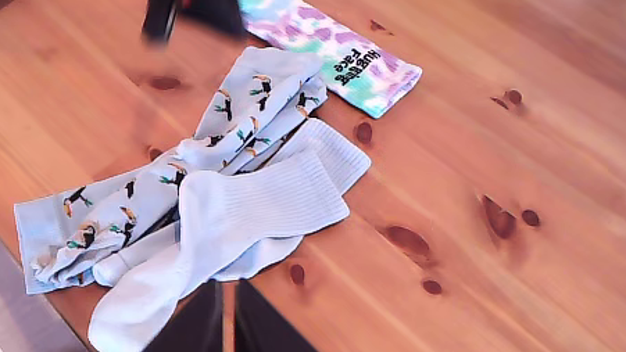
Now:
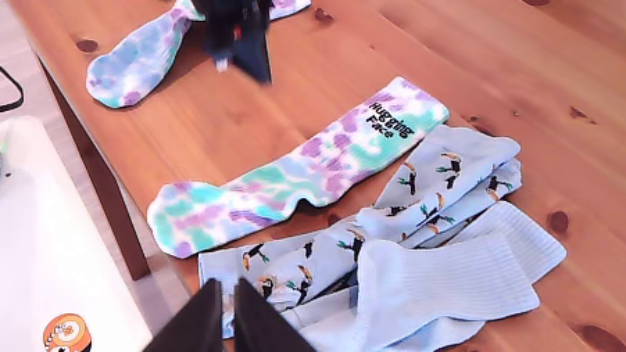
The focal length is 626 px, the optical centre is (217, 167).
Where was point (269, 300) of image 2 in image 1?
[93, 247]
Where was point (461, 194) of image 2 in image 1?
[274, 114]
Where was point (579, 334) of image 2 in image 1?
[385, 235]
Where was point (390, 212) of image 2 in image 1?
[210, 142]
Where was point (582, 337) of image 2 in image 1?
[388, 238]
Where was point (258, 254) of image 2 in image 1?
[80, 198]
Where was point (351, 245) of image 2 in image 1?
[174, 180]
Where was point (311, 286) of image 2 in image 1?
[135, 226]
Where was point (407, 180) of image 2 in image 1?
[223, 107]
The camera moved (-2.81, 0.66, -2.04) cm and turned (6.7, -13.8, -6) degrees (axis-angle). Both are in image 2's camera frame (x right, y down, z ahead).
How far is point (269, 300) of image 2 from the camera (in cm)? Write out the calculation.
Same point in image 1: (93, 247)
Lens distortion: small
Without the rotation = (93, 247) rotated by (-6.7, 13.8, 6) degrees = (233, 315)
Parallax in x = 233 - 269 = -36 px
Pixels from centre = 233 - 217 = 16 px
Depth = (focal length · move right - pixels from centre · move ahead) / parallax = (626 · (-2.81) - 16 · (-2.04)) / (-36) = (-1759.06 - (-32.64)) / (-36) = -1726.42 / (-36) = 48.0 cm
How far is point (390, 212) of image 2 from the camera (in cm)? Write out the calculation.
Same point in image 1: (210, 142)
Lens distortion: small
Without the rotation = (210, 142) rotated by (-6.7, 13.8, 6) degrees = (362, 223)
Parallax in x = 362 - 390 = -28 px
Pixels from centre = 362 - 217 = 145 px
Depth = (focal length · move right - pixels from centre · move ahead) / parallax = (626 · (-2.81) - 145 · (-2.04)) / (-28) = (-1759.06 - (-295.8)) / (-28) = -1463.26 / (-28) = 52.3 cm
